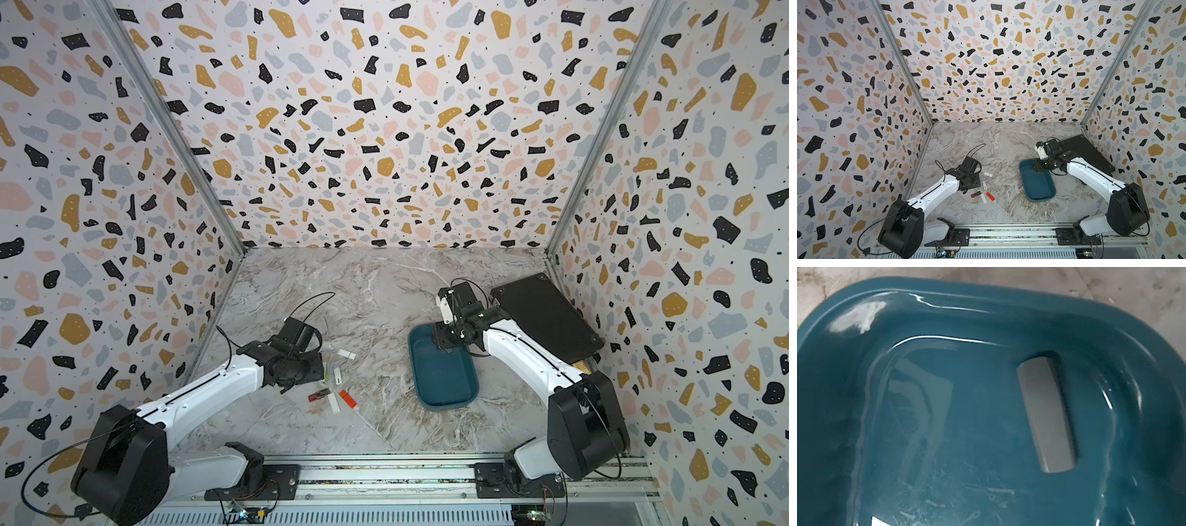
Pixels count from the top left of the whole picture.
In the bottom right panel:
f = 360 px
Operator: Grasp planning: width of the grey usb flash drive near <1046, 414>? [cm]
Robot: 1.9 cm
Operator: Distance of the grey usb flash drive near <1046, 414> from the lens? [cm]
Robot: 18.3 cm
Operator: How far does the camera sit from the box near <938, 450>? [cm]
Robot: 19.9 cm
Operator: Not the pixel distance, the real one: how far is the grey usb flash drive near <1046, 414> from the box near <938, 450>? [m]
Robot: 0.061 m
